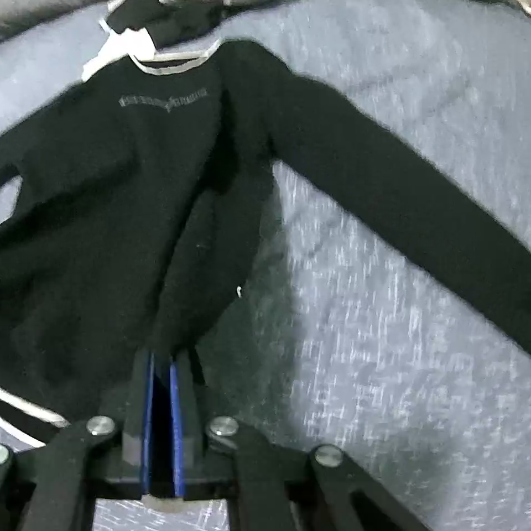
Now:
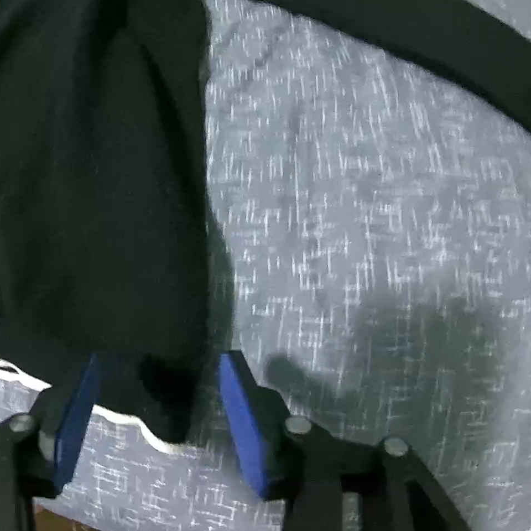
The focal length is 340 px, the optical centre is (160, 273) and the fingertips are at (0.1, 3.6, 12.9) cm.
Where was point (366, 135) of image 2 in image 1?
[373, 333]
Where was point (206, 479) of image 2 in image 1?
out of view
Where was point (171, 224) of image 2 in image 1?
[228, 367]
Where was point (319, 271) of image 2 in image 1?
[321, 426]
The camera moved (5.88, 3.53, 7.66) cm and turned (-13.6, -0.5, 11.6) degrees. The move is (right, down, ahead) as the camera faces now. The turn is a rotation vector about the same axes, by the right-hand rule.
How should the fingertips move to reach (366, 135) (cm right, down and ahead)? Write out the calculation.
In image 1: (373, 333)
Lens distortion: too large to triangulate
Estimated depth ≈ 15.5 cm
Right of the camera ≈ 11.7 cm
Down from the camera ≈ -7.8 cm
From the fingertips = (right, down, depth) − fingertips = (11.7, -7.8, 15.5) − (0.1, 3.6, 12.9) = (11.6, -11.4, 2.6) cm
Between the fingers? no
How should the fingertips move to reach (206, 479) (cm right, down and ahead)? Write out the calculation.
In image 1: out of view, so can't triangulate
Estimated depth ≈ 15.5 cm
Right of the camera ≈ 2.4 cm
Down from the camera ≈ 11.0 cm
From the fingertips = (right, down, depth) − fingertips = (2.4, 11.0, 15.5) − (0.1, 3.6, 12.9) = (2.3, 7.4, 2.6) cm
Between the fingers? no
